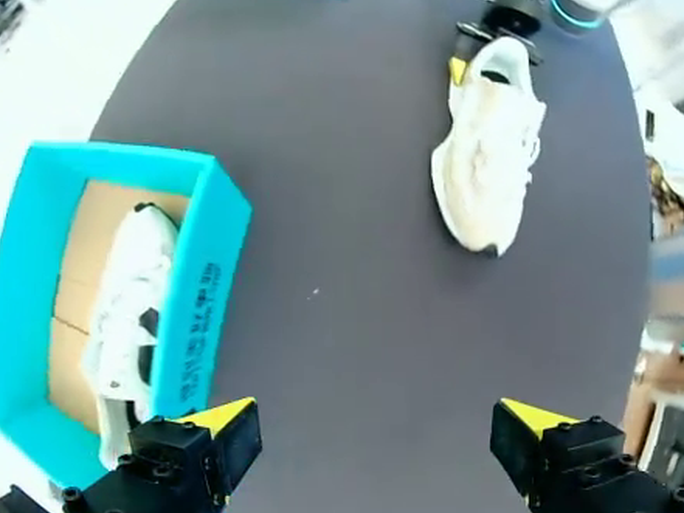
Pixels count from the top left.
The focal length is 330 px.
Work out whether the spot at pixel (x=281, y=19) or the table shoe seen at (x=490, y=151) is the more distant one. Answer in a sentence. Between the spot at pixel (x=281, y=19) and the table shoe seen at (x=490, y=151), the object deeper in the scene is the spot at pixel (x=281, y=19).
Work out whether the spot at pixel (x=132, y=338) or the spot at pixel (x=616, y=423) is the more distant one. Answer in a sentence. Between the spot at pixel (x=132, y=338) and the spot at pixel (x=616, y=423), the object deeper in the scene is the spot at pixel (x=616, y=423).
Work out whether the spot at pixel (x=166, y=403) or the spot at pixel (x=270, y=56) is the more distant one. Answer in a sentence. Between the spot at pixel (x=166, y=403) and the spot at pixel (x=270, y=56), the object deeper in the scene is the spot at pixel (x=270, y=56).
The spot at pixel (x=270, y=289) is how far from the camera? Answer in a sentence. The depth at the spot at pixel (x=270, y=289) is 36.8 cm.
Let me know the depth of the spot at pixel (x=529, y=271). Answer in a sentence. From the lens, the spot at pixel (x=529, y=271) is about 38.2 cm away.
Not the pixel distance, the real one: how far is the table shoe seen at (x=490, y=151) from the spot at pixel (x=529, y=271)? Answer in a sentence. The distance separating the table shoe seen at (x=490, y=151) and the spot at pixel (x=529, y=271) is roughly 17.6 cm.
